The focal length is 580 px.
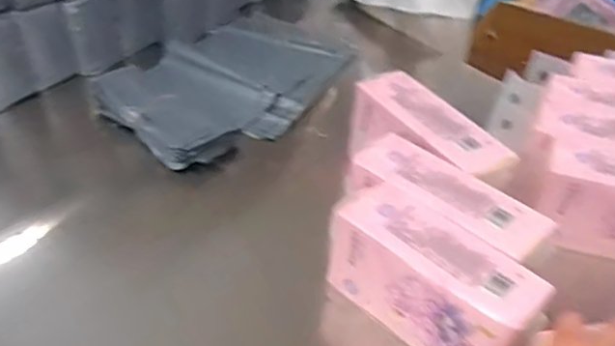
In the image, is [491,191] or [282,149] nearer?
[491,191]

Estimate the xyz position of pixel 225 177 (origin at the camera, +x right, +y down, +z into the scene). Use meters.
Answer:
(-0.128, 0.011, 0.931)

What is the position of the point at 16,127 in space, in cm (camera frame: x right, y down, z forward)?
(-45.0, -6.6, 93.2)

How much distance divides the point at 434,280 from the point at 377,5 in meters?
0.834

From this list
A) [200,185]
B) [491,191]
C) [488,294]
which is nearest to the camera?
[488,294]

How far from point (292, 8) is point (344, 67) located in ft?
1.617

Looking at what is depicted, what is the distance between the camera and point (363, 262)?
2.171 ft

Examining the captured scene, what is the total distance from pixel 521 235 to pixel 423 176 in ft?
0.448

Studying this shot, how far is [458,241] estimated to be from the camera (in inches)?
24.98

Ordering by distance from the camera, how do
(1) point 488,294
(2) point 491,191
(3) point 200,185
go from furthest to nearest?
1. (3) point 200,185
2. (2) point 491,191
3. (1) point 488,294

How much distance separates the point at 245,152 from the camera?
0.938 meters

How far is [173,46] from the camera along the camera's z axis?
3.762ft

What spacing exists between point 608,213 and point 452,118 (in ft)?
0.801

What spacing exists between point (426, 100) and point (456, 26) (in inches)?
18.49

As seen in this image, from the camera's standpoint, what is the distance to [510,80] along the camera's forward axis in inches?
38.11

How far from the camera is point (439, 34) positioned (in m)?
1.266

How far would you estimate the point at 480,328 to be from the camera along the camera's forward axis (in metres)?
0.572

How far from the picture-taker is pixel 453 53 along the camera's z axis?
1.260 metres

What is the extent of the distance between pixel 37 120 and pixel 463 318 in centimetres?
72.8

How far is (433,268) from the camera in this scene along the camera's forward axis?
1.982 feet

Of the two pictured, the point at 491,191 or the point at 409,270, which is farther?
the point at 491,191

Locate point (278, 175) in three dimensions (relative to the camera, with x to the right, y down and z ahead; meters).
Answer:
(-0.044, 0.008, 0.946)
